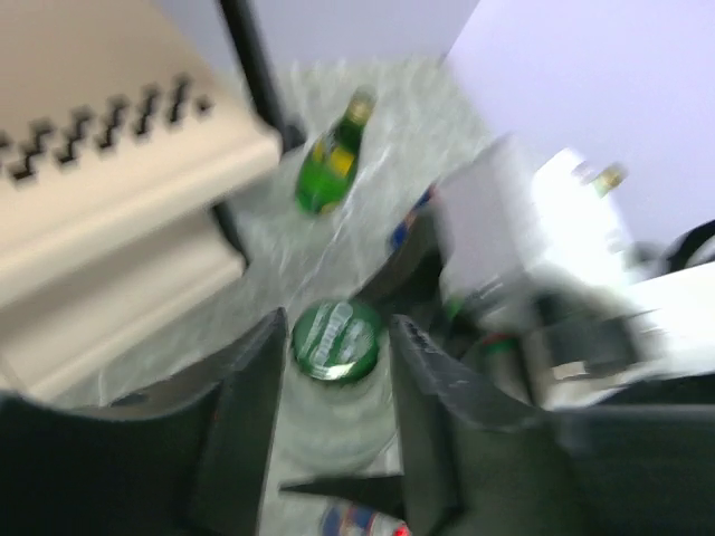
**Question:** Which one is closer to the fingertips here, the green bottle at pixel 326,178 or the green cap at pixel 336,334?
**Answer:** The green cap.

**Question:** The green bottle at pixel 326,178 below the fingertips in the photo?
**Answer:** No.

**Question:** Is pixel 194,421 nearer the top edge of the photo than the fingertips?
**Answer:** No.

